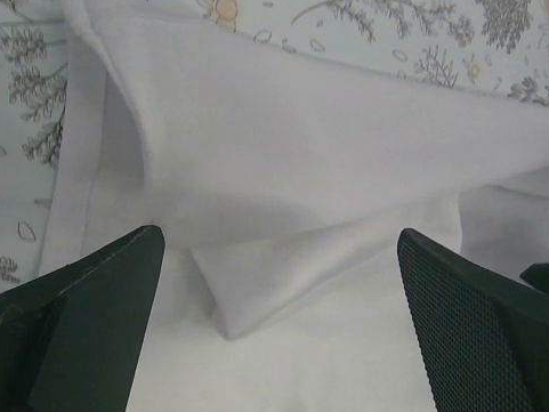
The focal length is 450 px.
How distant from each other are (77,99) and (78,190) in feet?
0.12

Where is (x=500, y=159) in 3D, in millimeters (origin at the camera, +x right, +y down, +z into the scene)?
(142, -29, 277)

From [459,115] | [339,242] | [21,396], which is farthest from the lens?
[459,115]

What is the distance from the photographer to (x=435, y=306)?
4.50 inches

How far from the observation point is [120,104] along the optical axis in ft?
0.61

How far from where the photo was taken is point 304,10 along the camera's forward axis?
0.21 m

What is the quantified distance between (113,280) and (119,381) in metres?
0.03

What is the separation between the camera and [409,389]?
1.014 feet

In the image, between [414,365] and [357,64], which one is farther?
[414,365]

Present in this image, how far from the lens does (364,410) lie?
29.3 cm

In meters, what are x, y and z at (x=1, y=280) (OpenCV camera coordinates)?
(-0.108, 0.029, 0.179)

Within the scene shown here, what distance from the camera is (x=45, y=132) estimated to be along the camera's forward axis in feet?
0.57

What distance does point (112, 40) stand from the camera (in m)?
0.17

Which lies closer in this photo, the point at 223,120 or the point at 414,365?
the point at 223,120

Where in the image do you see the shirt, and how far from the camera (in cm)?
(301, 135), 21.1 cm

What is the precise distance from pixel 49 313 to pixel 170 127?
11.6 centimetres

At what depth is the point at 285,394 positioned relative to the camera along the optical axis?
0.26 m

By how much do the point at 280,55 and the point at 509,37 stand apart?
17.8cm
